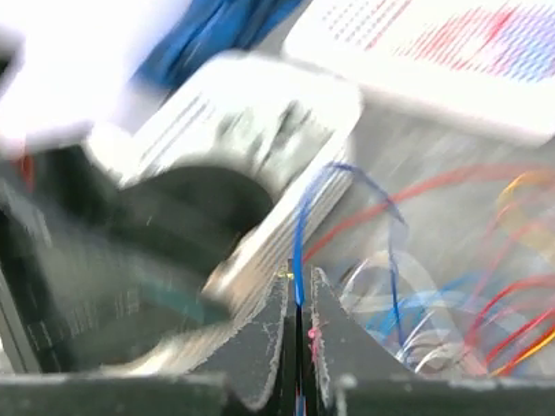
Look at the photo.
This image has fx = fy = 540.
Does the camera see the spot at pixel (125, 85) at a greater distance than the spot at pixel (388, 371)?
Yes.

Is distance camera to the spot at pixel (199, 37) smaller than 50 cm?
No.

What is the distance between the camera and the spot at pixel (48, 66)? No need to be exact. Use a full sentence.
The z-distance from the camera to the spot at pixel (48, 66) is 81 cm.

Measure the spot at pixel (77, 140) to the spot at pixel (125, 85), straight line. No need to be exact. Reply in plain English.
Straight-line distance, the spot at pixel (77, 140) to the spot at pixel (125, 85): 64 cm.

